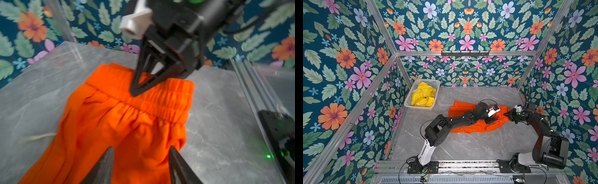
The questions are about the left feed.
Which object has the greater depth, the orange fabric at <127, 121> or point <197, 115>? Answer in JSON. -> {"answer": "point <197, 115>"}
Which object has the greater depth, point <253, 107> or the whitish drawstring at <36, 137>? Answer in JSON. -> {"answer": "point <253, 107>"}
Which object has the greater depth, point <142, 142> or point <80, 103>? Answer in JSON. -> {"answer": "point <80, 103>"}
